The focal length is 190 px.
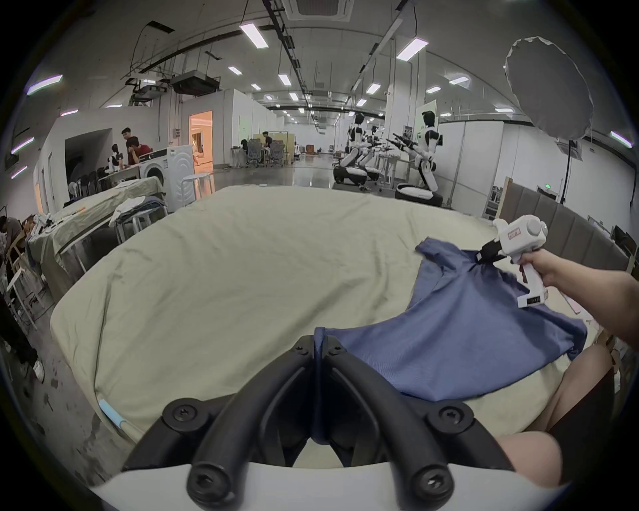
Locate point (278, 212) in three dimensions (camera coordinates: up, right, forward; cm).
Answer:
(15.4, -14.6, 64.1)

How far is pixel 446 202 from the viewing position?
126.36 inches

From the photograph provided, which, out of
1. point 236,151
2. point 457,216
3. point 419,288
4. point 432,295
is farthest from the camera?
point 236,151

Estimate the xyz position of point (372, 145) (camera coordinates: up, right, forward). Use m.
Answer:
(2.312, 1.100, 3.411)

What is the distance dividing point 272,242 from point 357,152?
12.910 feet

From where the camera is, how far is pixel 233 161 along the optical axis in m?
6.056

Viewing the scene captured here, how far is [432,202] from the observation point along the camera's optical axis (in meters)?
2.381

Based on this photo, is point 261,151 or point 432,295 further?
point 261,151

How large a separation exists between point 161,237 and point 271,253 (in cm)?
36.9

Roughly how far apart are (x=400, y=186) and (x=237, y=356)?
10.148 feet

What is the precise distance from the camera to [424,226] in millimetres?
659

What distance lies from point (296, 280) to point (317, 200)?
566 mm

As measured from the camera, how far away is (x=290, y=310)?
266mm

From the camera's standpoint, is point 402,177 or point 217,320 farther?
point 402,177

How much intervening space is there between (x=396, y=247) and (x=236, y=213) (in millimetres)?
532

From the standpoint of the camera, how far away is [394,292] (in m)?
0.318

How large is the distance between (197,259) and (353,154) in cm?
402.9

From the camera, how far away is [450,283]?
0.299 meters

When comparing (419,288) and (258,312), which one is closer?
(258,312)

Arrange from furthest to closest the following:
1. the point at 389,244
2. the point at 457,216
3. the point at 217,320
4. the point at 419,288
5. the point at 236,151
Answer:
the point at 236,151 > the point at 457,216 > the point at 389,244 > the point at 419,288 > the point at 217,320

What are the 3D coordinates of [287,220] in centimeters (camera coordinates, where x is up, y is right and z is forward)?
(11.2, -10.2, 57.6)

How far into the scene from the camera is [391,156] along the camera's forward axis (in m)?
3.419

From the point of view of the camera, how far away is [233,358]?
0.188 meters
